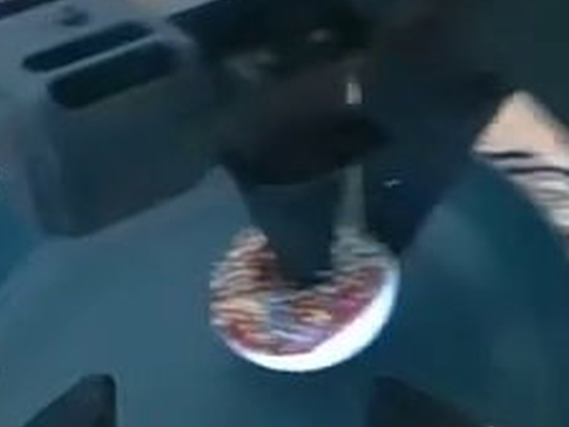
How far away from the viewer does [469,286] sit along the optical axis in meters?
0.239

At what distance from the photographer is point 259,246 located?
22.1 cm

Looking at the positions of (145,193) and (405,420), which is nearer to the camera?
(405,420)

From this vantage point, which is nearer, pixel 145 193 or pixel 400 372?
pixel 145 193

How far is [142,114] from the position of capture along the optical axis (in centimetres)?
12.0

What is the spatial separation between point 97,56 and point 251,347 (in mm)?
101

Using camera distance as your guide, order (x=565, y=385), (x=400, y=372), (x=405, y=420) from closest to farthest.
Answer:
(x=405, y=420), (x=565, y=385), (x=400, y=372)

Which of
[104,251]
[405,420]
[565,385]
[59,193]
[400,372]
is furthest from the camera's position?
[104,251]

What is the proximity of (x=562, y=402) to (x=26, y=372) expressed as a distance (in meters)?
0.147

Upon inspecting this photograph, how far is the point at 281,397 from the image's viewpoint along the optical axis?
225mm

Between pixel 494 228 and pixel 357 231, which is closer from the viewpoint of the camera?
pixel 357 231

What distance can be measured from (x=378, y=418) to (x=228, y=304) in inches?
4.51

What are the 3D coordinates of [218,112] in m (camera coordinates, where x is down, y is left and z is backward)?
(-0.015, 0.011, -0.128)

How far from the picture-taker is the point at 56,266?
0.857 ft

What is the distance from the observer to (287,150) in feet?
0.511

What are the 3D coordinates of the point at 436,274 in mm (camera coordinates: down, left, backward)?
(18, -43, -246)

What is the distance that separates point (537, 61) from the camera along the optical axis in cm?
13.2

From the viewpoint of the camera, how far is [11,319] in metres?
0.247

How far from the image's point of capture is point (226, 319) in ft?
0.684

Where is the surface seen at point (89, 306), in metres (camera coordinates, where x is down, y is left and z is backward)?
(0.029, 0.062, -0.252)

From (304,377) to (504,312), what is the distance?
0.185ft

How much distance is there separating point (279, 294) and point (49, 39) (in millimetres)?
102

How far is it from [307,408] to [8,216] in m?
0.116
